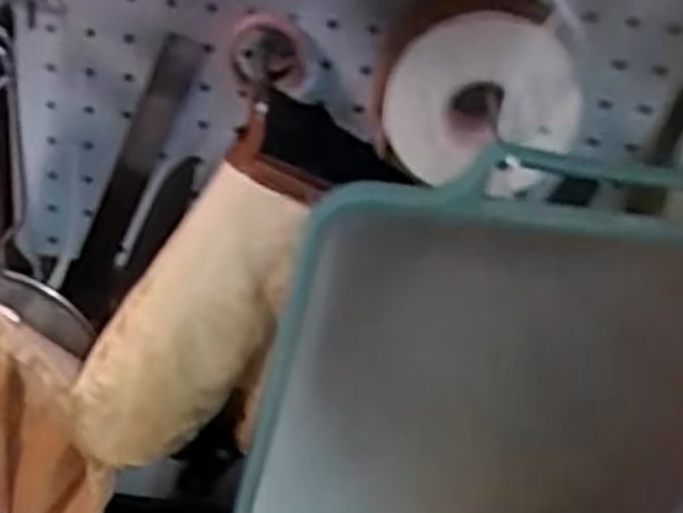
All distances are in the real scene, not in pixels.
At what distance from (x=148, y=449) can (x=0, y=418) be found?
0.344 ft

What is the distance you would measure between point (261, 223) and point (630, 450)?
253 millimetres

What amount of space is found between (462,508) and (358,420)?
106 mm

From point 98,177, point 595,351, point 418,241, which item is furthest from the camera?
point 98,177

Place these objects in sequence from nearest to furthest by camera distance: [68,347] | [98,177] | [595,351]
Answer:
[595,351] < [68,347] < [98,177]

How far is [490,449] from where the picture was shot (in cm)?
56.0

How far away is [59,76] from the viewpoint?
2.092 ft

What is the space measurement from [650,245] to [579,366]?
0.073 metres

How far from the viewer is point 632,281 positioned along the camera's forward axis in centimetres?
50.6

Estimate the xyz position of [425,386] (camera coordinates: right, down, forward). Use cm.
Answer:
(4.5, 7.0, 52.6)

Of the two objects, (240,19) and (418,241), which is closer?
(418,241)

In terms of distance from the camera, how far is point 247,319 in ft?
1.814

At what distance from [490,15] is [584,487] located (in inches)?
10.95

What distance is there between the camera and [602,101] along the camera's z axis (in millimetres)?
638

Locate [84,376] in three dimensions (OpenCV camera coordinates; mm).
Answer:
(-146, 68, 539)

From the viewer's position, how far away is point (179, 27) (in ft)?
2.080

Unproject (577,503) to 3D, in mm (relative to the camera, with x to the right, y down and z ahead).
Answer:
(145, 152, 602)

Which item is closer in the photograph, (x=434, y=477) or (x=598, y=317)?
(x=598, y=317)

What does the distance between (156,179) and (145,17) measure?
10.7 centimetres

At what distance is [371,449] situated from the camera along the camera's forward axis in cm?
55.3

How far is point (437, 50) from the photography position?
54.0cm

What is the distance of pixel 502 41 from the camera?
21.01 inches

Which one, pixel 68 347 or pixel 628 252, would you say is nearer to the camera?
pixel 628 252
